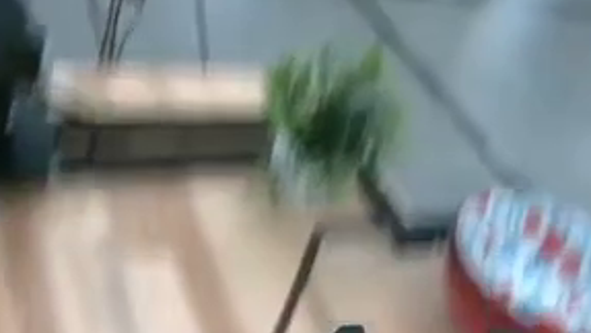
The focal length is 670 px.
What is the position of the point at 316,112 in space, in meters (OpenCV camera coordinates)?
(0.021, -0.049, 0.629)

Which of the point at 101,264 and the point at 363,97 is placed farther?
the point at 363,97

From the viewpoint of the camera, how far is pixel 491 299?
1.142 ft

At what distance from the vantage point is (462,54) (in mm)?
3352

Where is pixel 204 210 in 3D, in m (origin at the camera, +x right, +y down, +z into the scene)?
(-0.084, 0.043, 0.646)

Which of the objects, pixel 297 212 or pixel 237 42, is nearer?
pixel 297 212

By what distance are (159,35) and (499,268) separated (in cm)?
247.6

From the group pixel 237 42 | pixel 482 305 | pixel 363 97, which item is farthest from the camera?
pixel 237 42

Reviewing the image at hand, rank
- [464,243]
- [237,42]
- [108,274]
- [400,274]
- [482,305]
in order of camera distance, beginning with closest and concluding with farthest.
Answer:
[482,305] < [464,243] < [400,274] < [108,274] < [237,42]

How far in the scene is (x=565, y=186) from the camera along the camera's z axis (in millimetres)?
2670

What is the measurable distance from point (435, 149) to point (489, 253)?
7.597 ft

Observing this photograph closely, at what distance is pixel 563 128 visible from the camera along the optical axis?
304.7 cm

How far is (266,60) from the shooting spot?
9.092 feet

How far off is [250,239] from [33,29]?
249 millimetres

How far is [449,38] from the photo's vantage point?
11.358 feet

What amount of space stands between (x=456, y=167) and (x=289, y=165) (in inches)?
80.33

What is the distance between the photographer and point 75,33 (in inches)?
98.18

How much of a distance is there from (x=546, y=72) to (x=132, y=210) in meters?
3.236

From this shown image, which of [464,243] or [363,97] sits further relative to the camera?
[363,97]

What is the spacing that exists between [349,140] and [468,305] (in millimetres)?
288

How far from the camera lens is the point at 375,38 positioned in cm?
322.2

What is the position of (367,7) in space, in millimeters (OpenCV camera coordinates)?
(375, -800, 3468)

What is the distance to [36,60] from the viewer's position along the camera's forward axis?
0.559 m
